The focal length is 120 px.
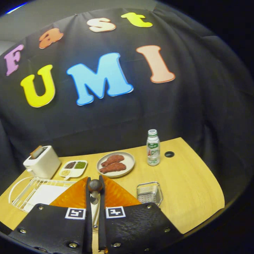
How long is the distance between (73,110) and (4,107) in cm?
71.7

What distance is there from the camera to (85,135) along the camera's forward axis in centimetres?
70.3

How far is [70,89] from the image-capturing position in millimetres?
604

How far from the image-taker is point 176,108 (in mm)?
694

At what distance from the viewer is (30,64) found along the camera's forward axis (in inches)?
19.46

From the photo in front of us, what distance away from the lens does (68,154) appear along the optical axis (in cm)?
73.8

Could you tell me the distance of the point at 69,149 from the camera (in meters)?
0.73

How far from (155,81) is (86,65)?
16.67 inches

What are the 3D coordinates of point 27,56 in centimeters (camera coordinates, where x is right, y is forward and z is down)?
(-68.5, 46.0, -65.0)

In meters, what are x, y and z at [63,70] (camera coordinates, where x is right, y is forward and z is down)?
(-0.361, 0.557, -0.419)

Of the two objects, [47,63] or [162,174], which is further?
[47,63]

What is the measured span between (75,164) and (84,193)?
1.962ft

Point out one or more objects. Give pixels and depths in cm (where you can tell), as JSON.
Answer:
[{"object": "wire basket", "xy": [149, 193]}, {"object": "orange plate", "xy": [119, 195], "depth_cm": 9.2}, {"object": "white dish rack", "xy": [32, 192], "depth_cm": 34.3}, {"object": "pale wooden table", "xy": [195, 190]}, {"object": "spoon", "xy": [95, 186]}]

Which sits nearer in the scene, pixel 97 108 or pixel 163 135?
pixel 97 108

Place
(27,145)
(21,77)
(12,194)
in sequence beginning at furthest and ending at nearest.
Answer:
(27,145), (21,77), (12,194)

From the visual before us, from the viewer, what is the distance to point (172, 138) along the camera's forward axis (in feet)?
2.48

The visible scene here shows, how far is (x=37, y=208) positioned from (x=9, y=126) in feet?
3.60

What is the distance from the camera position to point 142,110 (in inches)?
26.88
